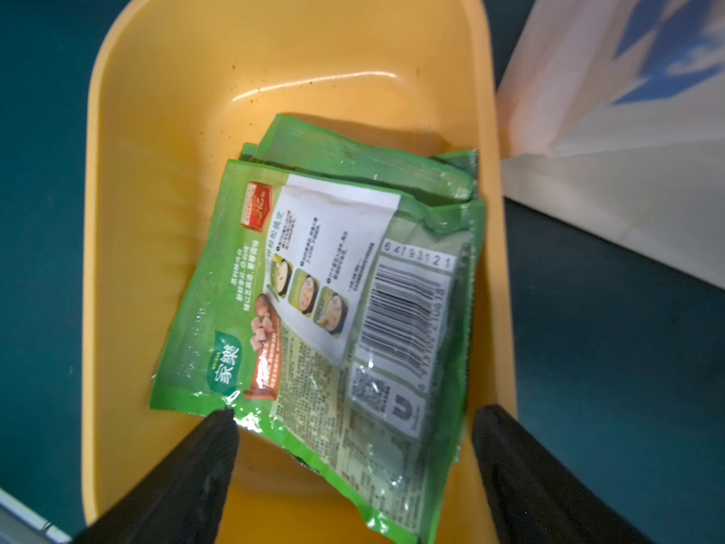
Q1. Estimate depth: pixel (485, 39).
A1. around 11.2cm

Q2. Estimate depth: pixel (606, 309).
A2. around 15.9cm

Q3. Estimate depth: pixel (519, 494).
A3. around 7.3cm

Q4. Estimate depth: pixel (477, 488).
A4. around 12.2cm

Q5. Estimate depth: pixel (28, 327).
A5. around 20.8cm

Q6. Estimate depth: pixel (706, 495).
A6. around 15.3cm

